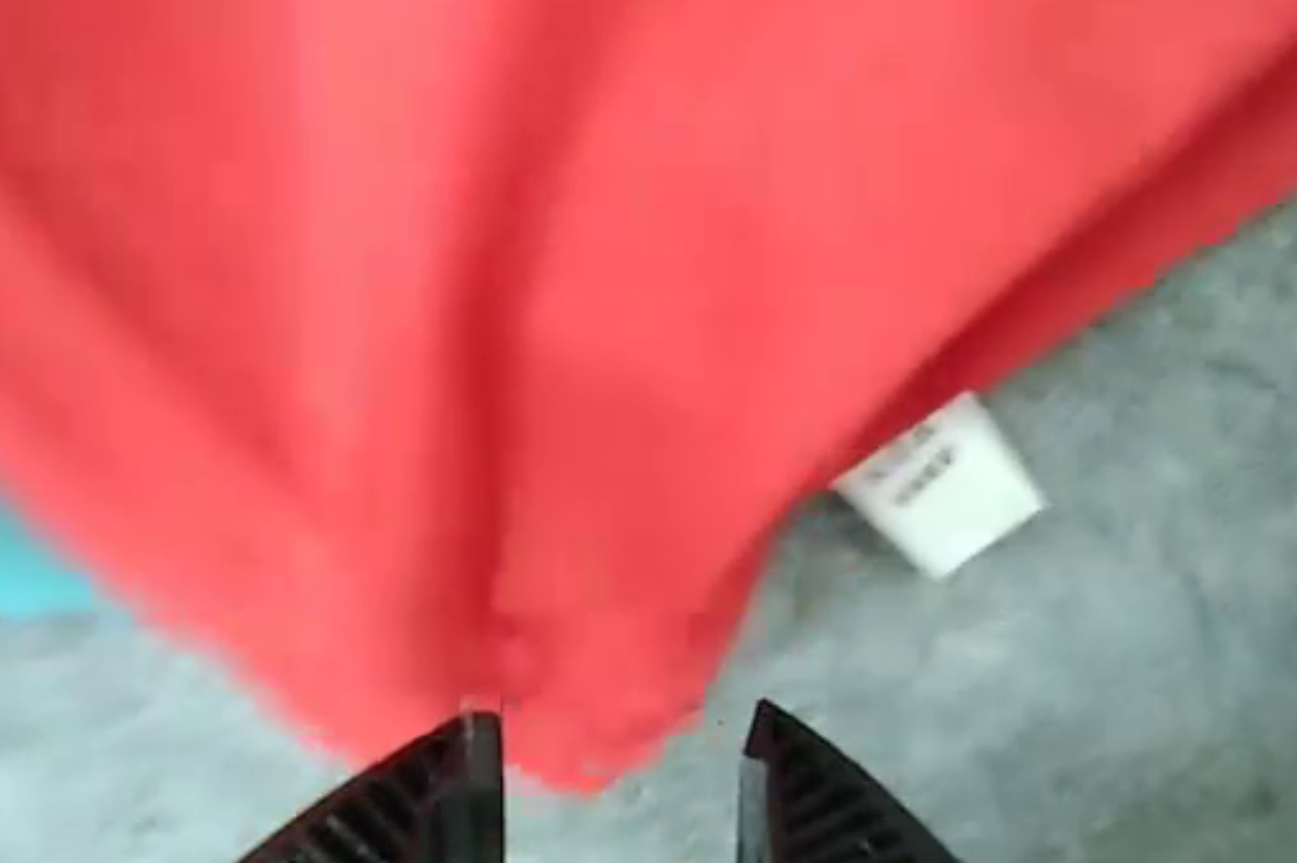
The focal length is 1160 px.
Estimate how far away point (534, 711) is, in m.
0.13
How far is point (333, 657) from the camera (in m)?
0.13
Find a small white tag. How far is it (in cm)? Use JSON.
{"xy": [935, 486], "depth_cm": 13.2}
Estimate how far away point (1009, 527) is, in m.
0.13
